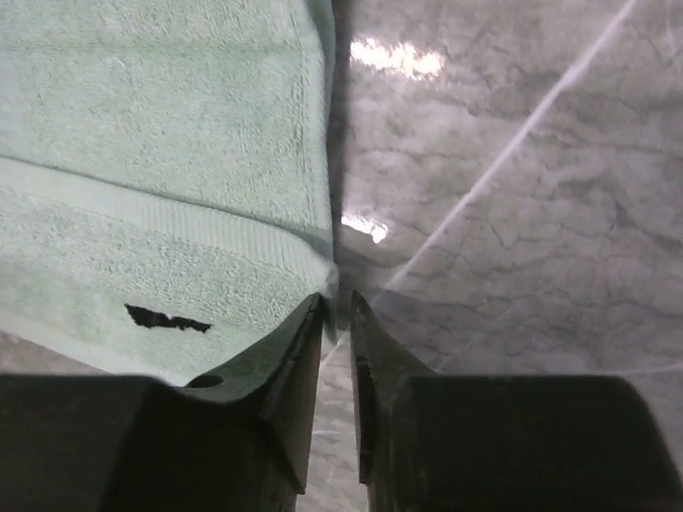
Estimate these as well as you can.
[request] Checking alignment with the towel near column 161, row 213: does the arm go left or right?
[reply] Confirmed: left.
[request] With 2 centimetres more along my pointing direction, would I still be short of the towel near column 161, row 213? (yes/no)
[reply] yes
